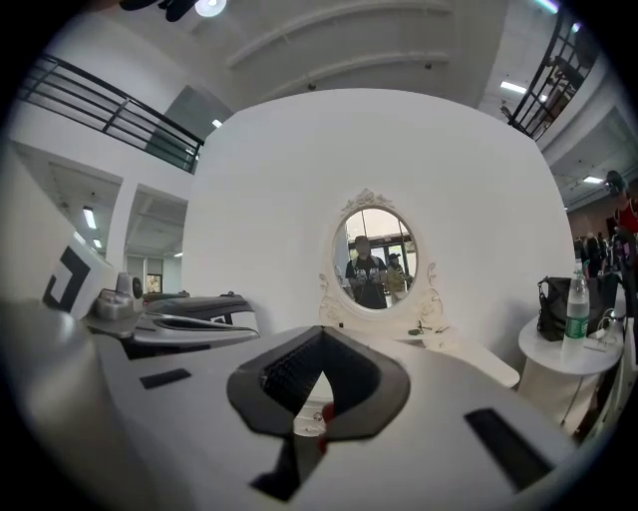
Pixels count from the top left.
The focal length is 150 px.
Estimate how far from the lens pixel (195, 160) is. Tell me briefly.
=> Looks like 179.4 centimeters.
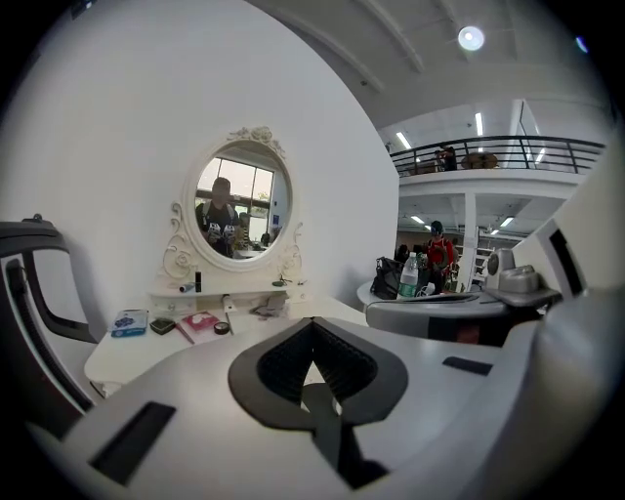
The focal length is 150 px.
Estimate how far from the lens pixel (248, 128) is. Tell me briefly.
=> Looks like 54.5 centimeters.
